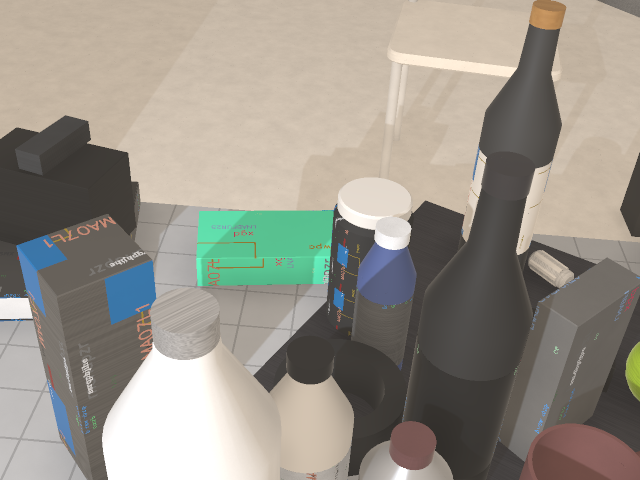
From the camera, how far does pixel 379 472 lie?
0.52m

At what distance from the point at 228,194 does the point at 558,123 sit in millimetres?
1553

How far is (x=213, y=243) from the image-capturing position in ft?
2.72

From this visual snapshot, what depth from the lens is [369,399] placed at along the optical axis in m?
0.71

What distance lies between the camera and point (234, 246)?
826 millimetres

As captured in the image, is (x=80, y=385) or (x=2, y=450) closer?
(x=80, y=385)

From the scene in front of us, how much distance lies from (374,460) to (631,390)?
31.1cm

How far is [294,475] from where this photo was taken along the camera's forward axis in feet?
1.67

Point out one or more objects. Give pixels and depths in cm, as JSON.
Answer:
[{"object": "bottle", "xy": [385, 290], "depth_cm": 66.4}]

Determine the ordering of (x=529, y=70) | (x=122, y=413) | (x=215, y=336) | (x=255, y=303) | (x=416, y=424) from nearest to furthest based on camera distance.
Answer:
(x=215, y=336)
(x=122, y=413)
(x=416, y=424)
(x=529, y=70)
(x=255, y=303)

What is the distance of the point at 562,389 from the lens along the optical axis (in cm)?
61.4

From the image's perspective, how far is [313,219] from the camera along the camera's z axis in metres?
0.87

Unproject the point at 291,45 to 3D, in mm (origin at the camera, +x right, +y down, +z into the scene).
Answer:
(-114, -780, 3115)

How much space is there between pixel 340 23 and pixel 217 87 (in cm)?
81.4

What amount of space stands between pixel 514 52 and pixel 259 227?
1.36 metres

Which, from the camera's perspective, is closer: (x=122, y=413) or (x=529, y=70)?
(x=122, y=413)

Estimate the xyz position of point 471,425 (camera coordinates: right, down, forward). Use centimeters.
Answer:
(11.0, 13.4, 56.2)

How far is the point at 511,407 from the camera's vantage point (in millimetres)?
653
